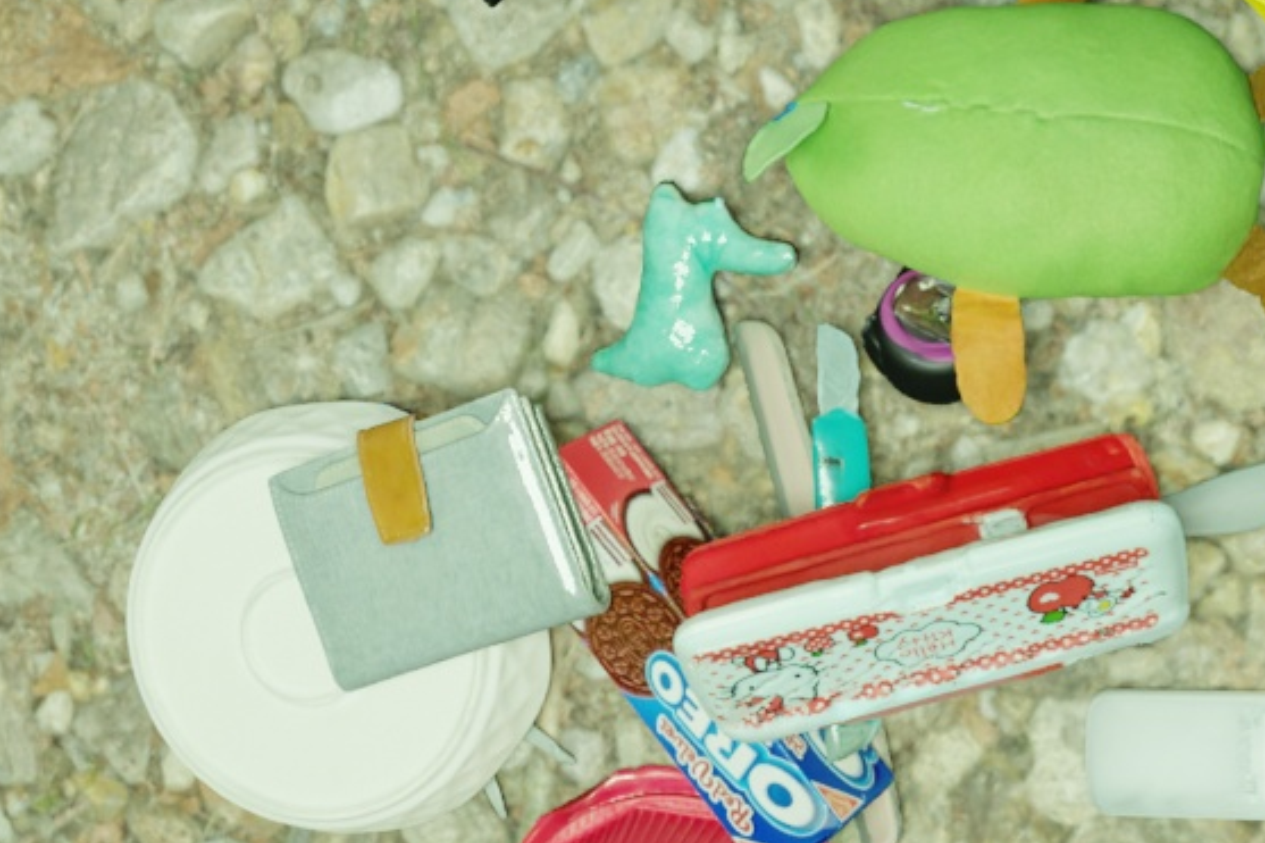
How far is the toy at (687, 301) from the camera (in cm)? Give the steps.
Edge pixels: (720, 199), (654, 386)
True size ≈ 8.7 cm
Apparent size = √((720 − 654)² + (386 − 199)²) = 198 px
Focal length ≈ 2080 px
Distance from the camera = focal length × true size / apparent size = 2080 × 8.7 / 198 = 91.4 cm
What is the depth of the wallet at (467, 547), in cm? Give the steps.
Edge pixels: (295, 578), (571, 491)
True size ≈ 12.3 cm
Apparent size = √((571 − 295)² + (578 − 491)²) = 289 px
Distance from the camera = focal length × true size / apparent size = 2080 × 12.3 / 289 = 88.5 cm
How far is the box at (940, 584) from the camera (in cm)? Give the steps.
Edge pixels: (678, 658), (1183, 519)
True size ≈ 20.7 cm
Apparent size = √((1183 − 678)² + (658 − 519)²) = 524 px
Distance from the camera = focal length × true size / apparent size = 2080 × 20.7 / 524 = 82.2 cm
